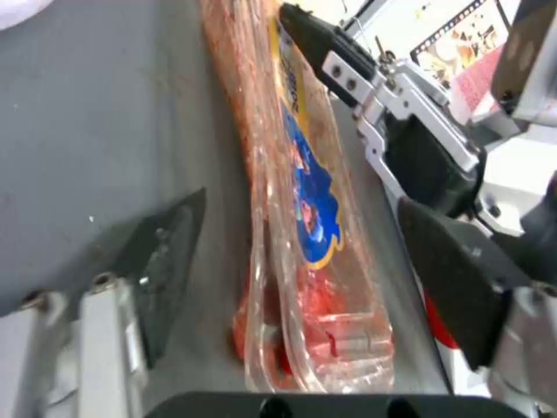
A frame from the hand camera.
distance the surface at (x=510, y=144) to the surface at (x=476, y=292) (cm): 8.9
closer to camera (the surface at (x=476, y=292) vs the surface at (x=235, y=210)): surface at (x=476, y=292)
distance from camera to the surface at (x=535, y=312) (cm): 6.8
